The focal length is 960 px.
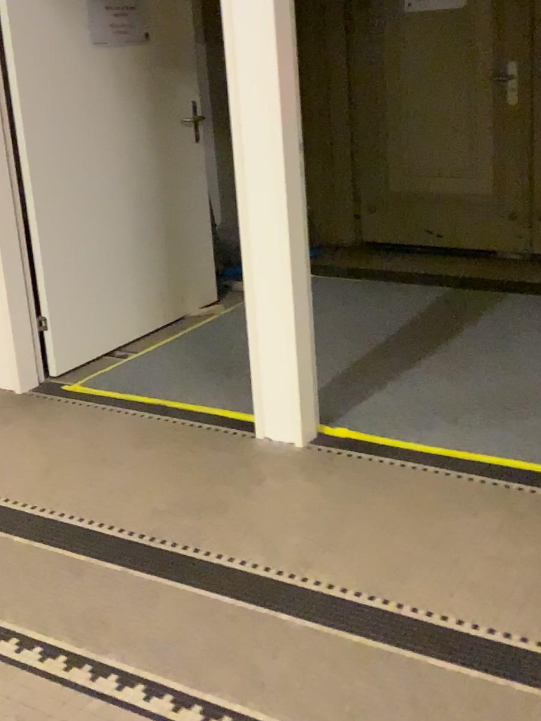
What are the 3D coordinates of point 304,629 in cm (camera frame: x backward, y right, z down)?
(-239, 9, 65)

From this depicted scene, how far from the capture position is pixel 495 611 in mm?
2380

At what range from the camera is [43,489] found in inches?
128

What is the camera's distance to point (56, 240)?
13.6ft

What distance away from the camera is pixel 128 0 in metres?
4.33

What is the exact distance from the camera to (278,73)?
3.00 m

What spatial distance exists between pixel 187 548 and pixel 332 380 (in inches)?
51.2

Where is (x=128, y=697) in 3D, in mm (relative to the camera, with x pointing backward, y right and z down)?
(-2218, -309, 737)

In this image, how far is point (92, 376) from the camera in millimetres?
4220

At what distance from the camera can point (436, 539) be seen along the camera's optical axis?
272cm

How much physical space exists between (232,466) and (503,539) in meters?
0.98

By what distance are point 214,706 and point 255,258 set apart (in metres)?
1.52

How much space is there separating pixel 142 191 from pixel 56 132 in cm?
62

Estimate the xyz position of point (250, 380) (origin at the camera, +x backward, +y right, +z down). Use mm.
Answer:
(-3382, -68, 70)

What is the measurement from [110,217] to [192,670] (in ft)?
8.56

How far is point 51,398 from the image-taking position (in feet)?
13.2

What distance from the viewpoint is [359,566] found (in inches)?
103
